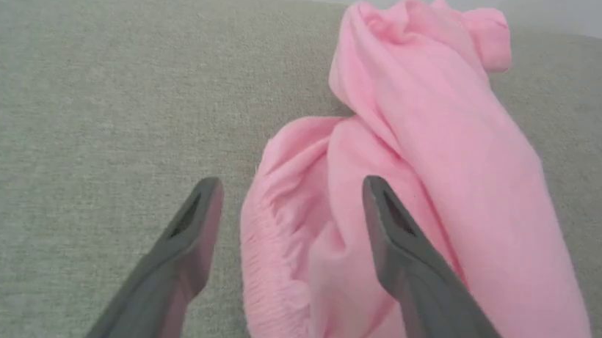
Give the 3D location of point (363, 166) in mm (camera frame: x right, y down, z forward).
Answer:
(25, -1, 144)

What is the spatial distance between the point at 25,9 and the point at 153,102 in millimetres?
152

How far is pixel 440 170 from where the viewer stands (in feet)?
0.415

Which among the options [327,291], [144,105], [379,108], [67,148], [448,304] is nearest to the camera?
[448,304]

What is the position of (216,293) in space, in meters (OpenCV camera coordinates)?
(-0.034, 0.051, 0.153)

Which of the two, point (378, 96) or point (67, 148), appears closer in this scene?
point (378, 96)

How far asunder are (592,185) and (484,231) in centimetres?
17.8

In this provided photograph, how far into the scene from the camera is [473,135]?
5.13 inches

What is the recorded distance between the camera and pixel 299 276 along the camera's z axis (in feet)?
0.447

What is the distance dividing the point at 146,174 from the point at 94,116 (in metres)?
0.051

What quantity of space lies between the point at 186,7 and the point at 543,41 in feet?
1.261

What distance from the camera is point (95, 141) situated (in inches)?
7.30

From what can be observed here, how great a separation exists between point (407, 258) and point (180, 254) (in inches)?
1.87

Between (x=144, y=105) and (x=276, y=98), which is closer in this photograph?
(x=144, y=105)

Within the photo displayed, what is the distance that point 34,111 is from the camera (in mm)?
192

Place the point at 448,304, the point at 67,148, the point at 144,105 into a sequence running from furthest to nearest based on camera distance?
the point at 144,105 > the point at 67,148 > the point at 448,304

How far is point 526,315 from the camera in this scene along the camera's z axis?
0.109 meters

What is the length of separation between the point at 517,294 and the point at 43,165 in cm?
20.2

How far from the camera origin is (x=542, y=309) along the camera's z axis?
110 mm

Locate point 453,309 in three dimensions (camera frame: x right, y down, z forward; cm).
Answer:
(2.7, 2.5, 6.7)

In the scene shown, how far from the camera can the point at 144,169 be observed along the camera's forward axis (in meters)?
0.180

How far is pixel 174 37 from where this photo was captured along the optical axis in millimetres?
257
